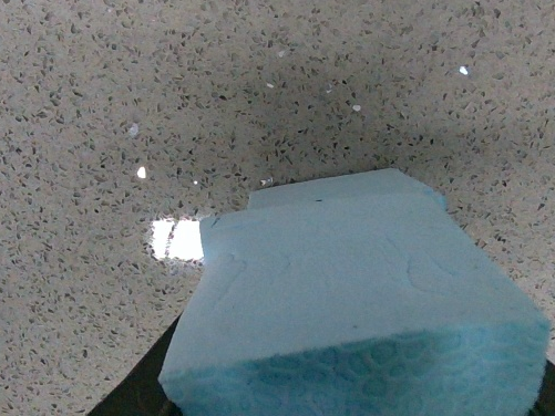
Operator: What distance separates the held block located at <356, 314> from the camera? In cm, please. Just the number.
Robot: 6.2
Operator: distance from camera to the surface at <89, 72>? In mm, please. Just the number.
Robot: 173
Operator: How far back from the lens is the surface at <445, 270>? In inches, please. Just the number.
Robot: 2.7
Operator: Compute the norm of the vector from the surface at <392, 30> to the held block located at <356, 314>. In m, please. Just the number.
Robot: 0.142
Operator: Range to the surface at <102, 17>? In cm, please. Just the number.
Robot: 16.9
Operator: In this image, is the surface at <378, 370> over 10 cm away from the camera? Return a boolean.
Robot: False
